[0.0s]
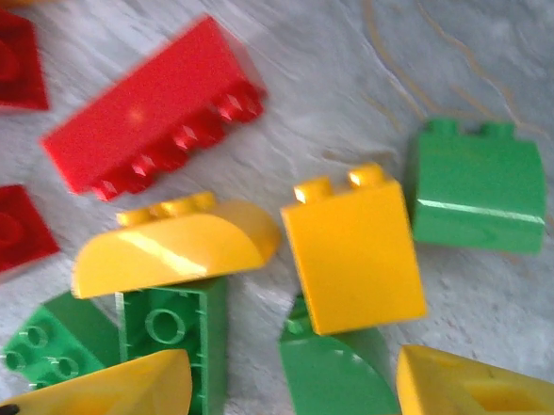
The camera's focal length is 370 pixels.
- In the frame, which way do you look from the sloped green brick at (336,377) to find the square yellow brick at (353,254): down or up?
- up
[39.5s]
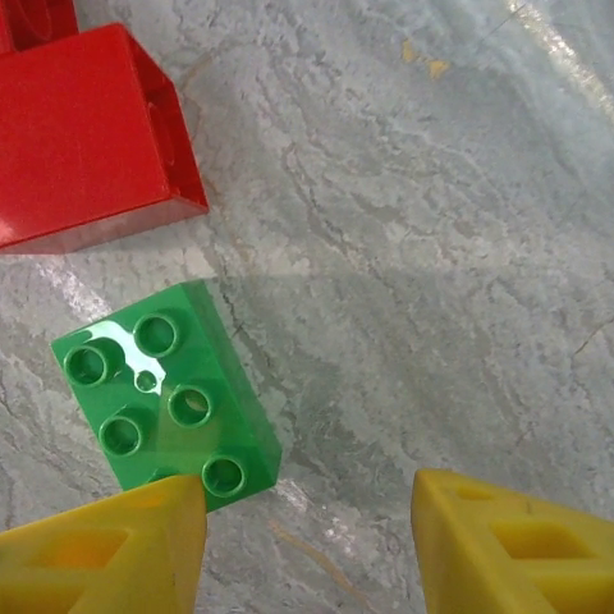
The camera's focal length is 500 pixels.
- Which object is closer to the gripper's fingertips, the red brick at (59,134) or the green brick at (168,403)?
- the green brick
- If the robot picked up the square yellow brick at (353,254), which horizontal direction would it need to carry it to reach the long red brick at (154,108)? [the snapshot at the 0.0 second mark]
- left
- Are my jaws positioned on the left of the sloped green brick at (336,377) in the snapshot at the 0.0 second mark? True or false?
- true
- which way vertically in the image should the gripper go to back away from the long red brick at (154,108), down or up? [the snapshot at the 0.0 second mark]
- down
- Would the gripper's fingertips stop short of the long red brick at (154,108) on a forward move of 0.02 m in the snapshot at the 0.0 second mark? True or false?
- true
